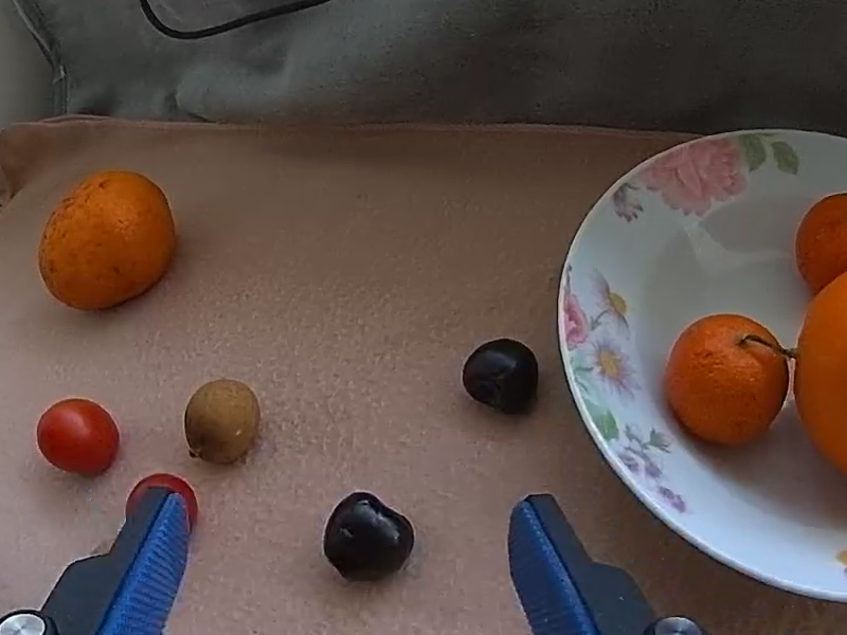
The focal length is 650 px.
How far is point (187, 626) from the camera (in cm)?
18.8
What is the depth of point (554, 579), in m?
0.088
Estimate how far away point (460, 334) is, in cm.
23.1
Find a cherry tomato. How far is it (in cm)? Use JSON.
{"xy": [75, 430], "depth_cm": 23.3}
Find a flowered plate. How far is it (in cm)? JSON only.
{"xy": [694, 234], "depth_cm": 20.5}
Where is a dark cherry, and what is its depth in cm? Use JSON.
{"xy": [370, 540], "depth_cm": 17.3}
